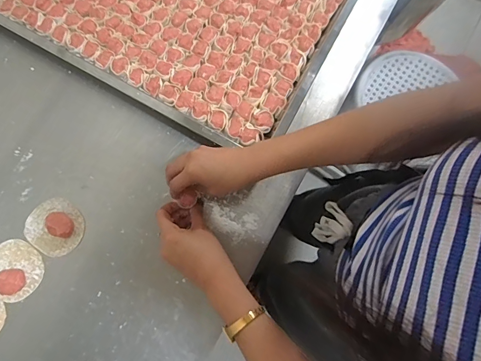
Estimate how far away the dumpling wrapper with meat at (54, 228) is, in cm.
51.1
